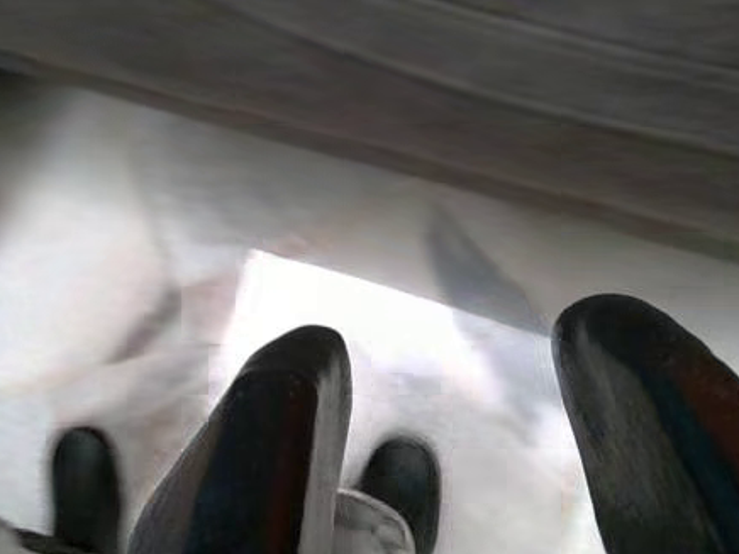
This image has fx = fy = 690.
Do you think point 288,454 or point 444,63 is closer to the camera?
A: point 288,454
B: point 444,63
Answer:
A: point 288,454
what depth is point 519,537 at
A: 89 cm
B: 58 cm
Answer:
B: 58 cm
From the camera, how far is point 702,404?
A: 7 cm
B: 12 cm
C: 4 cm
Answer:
A: 7 cm
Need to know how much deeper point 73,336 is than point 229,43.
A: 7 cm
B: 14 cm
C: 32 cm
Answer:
C: 32 cm
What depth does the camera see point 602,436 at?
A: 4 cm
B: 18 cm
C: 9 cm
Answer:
C: 9 cm
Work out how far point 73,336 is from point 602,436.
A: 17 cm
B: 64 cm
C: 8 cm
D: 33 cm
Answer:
B: 64 cm
